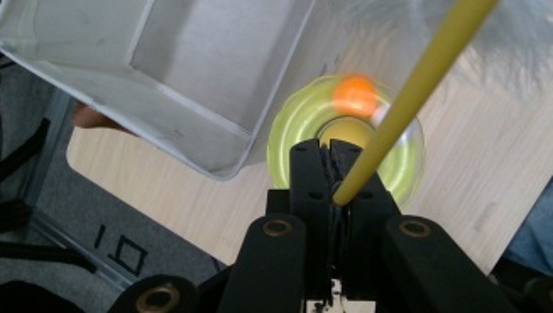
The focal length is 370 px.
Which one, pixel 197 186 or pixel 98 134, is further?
pixel 98 134

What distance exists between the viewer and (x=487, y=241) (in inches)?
16.50

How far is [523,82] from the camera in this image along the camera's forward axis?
391mm

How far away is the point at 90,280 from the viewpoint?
140.3 centimetres

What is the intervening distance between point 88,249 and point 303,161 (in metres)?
1.50

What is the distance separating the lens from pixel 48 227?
1431 mm

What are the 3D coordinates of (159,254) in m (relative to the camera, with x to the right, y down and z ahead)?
(-0.407, 0.343, 1.305)

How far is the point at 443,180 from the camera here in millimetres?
427

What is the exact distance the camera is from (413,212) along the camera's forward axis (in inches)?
17.35

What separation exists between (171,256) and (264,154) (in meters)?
1.05

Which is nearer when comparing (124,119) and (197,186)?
(124,119)

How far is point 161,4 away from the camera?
0.50 metres

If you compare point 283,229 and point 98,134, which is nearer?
point 283,229

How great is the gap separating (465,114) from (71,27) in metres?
0.46

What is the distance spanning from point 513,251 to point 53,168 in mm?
1481

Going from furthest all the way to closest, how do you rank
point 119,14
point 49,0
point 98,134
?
point 98,134, point 119,14, point 49,0

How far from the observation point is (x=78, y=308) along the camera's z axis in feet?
4.37

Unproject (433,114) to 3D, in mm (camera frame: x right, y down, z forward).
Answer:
(185, -50, 423)

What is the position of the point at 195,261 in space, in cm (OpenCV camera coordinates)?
(-27.5, 35.7, 126.9)

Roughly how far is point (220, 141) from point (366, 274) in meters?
0.34

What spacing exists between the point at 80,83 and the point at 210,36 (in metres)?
0.19

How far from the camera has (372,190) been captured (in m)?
0.09

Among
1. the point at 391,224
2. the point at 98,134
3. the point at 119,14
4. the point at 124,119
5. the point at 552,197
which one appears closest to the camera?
the point at 391,224
